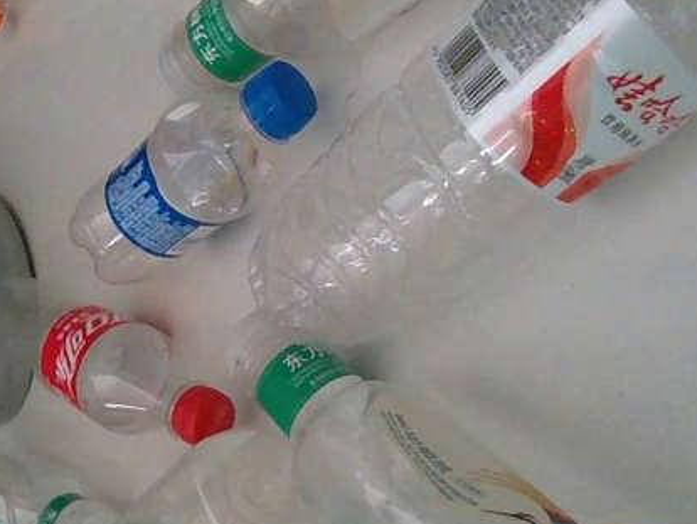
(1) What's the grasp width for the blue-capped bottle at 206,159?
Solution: 56 millimeters
